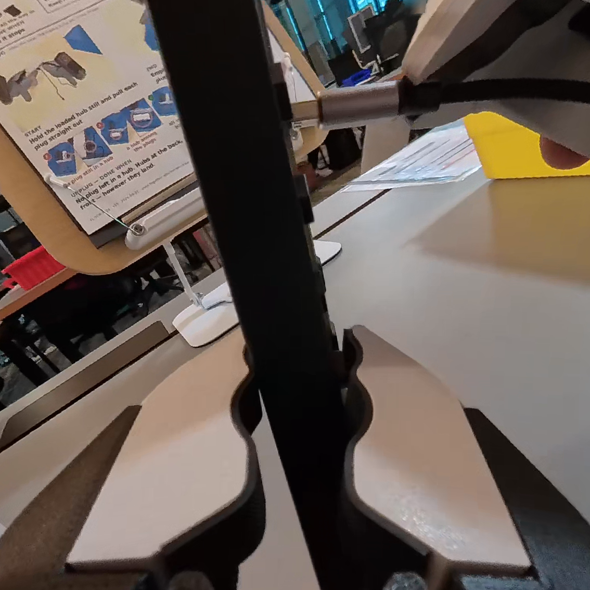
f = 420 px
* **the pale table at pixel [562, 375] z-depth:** 21.2 cm.
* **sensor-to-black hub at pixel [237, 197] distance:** 9.4 cm.
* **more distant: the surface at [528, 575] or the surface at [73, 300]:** The surface at [73, 300].
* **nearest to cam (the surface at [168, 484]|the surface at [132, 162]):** The surface at [168, 484].
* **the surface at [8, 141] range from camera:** 41.9 cm.
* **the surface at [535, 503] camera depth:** 6.6 cm.
